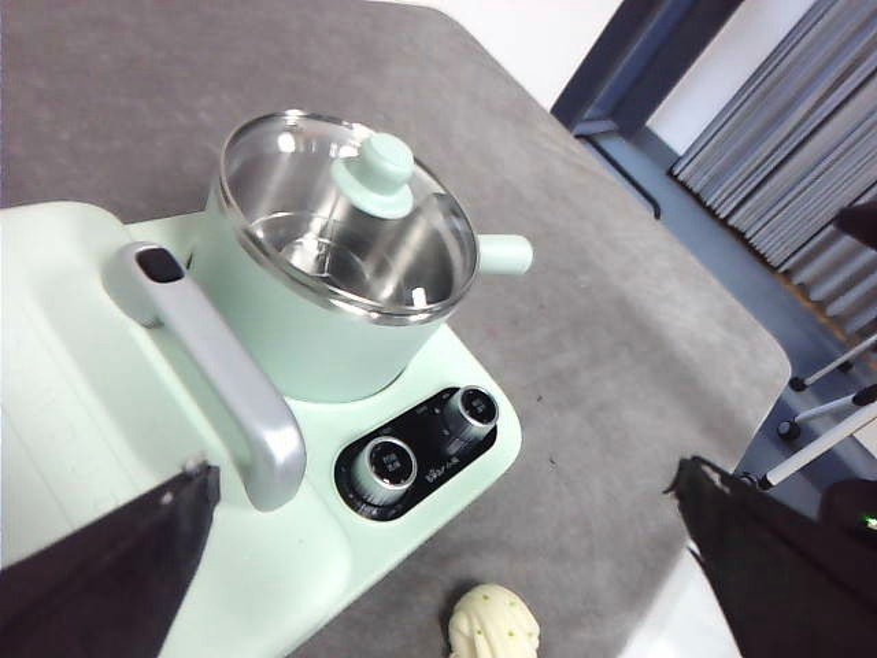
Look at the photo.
Is the gripper going to be short of the ridged bun even after moving 7.6 cm in the direction it points? (Y/N)
Y
Could you tell me the side and height adjustment to line the gripper up with the ridged bun, in cm? Roughly is fine.
right 3 cm, down 22 cm
